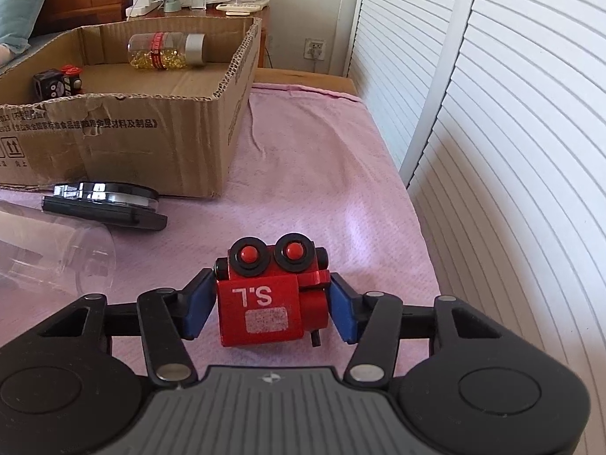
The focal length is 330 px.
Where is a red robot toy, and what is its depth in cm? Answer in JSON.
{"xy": [271, 289], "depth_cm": 12.3}
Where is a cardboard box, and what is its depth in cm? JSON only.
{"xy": [163, 130], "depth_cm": 18.1}
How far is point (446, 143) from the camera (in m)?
0.476
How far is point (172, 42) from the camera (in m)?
0.338
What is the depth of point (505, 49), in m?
0.306
